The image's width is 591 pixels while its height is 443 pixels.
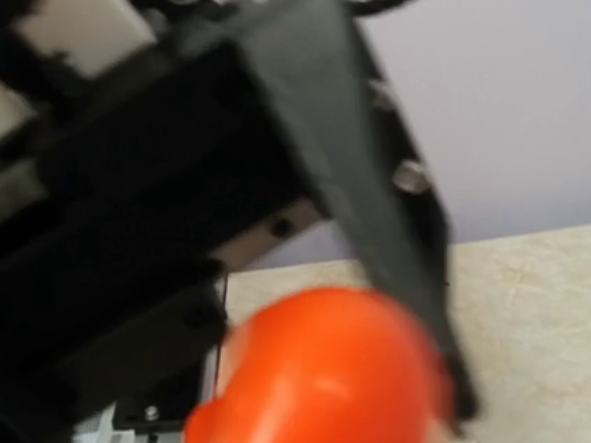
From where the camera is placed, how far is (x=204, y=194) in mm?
156

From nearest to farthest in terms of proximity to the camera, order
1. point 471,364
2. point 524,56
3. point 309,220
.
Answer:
1. point 309,220
2. point 471,364
3. point 524,56

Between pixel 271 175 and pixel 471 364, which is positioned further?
pixel 471 364

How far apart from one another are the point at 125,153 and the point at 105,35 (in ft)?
0.10

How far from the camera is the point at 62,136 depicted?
0.438 ft

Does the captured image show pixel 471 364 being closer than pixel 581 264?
Yes

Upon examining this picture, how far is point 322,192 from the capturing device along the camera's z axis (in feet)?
0.35

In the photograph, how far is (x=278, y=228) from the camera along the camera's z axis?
0.553 ft

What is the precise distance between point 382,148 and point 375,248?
1.7 cm

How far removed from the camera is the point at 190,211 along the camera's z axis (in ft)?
0.52

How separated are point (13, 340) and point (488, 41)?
2.300ft

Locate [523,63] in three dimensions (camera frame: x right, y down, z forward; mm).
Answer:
(257, -175, 773)

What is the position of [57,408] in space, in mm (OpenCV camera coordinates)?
(-58, 46, 166)

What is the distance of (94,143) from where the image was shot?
5.32 inches

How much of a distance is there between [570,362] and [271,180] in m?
0.48

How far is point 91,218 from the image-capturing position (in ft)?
0.47

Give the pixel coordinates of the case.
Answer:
(299, 419)

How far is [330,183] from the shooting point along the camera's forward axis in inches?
4.19
